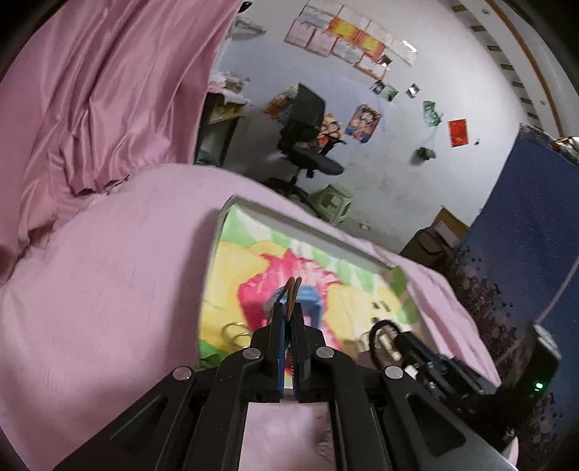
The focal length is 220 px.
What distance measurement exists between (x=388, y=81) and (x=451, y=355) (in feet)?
7.196

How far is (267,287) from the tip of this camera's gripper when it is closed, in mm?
114

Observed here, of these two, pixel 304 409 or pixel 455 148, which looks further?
pixel 455 148

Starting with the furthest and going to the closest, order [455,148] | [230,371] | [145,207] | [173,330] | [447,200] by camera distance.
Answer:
[447,200]
[455,148]
[145,207]
[173,330]
[230,371]

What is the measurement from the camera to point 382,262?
1.362ft

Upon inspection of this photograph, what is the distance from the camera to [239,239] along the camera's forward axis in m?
0.278

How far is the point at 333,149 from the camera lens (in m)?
1.855

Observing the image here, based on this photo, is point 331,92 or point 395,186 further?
point 395,186

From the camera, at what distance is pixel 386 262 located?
16.37 inches

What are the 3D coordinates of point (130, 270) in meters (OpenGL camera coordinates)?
(-0.146, -0.017, -0.172)

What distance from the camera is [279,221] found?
1.100ft

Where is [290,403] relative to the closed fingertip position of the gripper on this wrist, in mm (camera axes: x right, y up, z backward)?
(3, -90, -23)

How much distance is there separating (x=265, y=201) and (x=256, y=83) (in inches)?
65.85

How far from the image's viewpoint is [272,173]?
6.432ft

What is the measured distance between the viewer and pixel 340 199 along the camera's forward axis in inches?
73.71

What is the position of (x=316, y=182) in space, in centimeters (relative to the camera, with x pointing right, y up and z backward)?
(28.4, 66.1, -203.1)

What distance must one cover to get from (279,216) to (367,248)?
30.4cm

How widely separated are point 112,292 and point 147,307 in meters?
0.036

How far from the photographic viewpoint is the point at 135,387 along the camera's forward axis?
10.2 centimetres

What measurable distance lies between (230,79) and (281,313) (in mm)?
1602

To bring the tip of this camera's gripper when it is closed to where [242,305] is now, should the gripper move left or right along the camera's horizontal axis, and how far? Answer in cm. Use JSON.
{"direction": "left", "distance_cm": 4.1}

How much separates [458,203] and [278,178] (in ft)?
7.549

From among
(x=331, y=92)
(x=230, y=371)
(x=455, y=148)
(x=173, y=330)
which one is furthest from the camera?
(x=455, y=148)

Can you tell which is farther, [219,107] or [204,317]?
[219,107]

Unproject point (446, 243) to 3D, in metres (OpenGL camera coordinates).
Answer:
(1.144, 0.061, -1.294)

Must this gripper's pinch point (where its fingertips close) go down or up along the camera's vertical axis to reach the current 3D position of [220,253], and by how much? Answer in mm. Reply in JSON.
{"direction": "up", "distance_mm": 33}

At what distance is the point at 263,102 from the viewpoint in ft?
5.150
